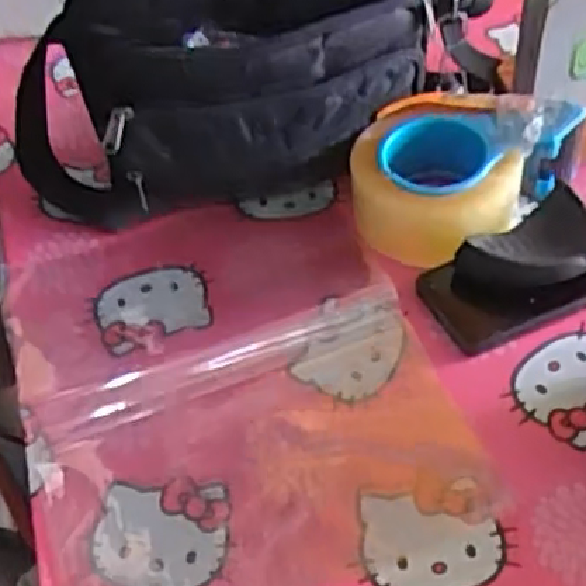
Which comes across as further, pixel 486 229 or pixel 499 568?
pixel 486 229

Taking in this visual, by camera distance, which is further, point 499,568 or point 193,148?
point 193,148

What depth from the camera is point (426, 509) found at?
519 millimetres

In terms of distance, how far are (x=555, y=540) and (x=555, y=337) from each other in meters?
0.15

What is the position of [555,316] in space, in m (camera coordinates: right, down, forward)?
(0.174, 0.016, 0.602)

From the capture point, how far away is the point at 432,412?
0.57m

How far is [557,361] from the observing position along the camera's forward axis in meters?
0.58

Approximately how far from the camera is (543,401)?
0.56 metres

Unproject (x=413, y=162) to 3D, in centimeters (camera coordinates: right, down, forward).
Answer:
(8.8, -9.4, 66.7)

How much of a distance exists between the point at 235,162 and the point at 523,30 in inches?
9.56

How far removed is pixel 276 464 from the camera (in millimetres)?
546

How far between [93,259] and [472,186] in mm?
281

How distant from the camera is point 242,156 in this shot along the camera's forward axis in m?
0.68

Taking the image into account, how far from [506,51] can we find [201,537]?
20.91 inches

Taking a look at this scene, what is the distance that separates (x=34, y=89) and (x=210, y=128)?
0.540 ft

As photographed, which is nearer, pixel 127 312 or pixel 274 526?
pixel 274 526

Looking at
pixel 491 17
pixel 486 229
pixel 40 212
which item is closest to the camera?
pixel 486 229

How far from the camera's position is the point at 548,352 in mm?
590

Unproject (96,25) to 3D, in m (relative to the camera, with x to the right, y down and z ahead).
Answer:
(-0.131, -0.177, 0.625)

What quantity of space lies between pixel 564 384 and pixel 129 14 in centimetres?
37.9

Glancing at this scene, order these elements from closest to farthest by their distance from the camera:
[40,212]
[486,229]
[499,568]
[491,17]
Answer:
[499,568] < [486,229] < [40,212] < [491,17]

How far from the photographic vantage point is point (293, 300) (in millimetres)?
638

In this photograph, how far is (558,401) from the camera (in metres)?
0.56
